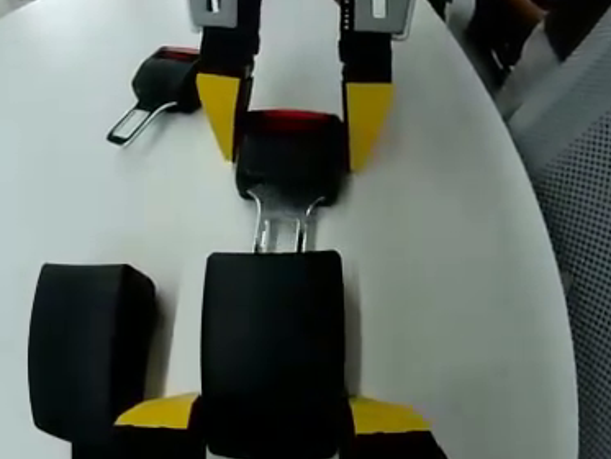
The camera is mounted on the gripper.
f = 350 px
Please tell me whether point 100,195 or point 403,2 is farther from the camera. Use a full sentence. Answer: As for point 100,195 and point 403,2, the farther away is point 100,195.
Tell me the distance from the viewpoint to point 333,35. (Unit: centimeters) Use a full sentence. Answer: Point 333,35 sits 25.0 centimeters from the camera.
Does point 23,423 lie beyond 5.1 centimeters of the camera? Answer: Yes.
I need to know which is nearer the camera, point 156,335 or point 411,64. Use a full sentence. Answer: Between point 156,335 and point 411,64, the one more in the foreground is point 156,335.
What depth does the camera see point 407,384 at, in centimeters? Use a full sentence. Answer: Along the camera's viewing axis, point 407,384 is 13.1 centimeters out.
